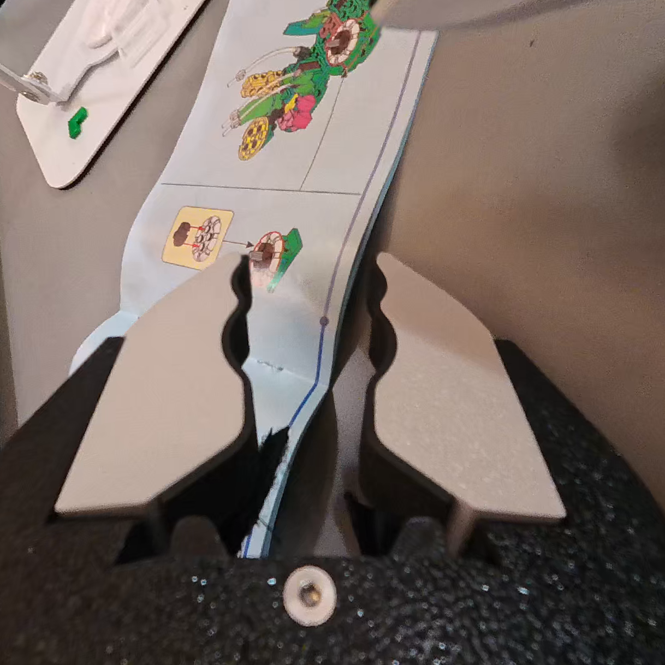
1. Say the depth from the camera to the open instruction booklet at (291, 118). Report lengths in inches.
7.1 in
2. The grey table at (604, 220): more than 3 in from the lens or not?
yes
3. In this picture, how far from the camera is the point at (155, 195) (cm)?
20.7 cm
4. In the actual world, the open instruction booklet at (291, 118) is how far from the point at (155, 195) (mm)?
80 mm
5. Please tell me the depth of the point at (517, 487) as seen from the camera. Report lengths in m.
0.070 m
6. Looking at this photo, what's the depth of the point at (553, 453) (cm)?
7.5 cm
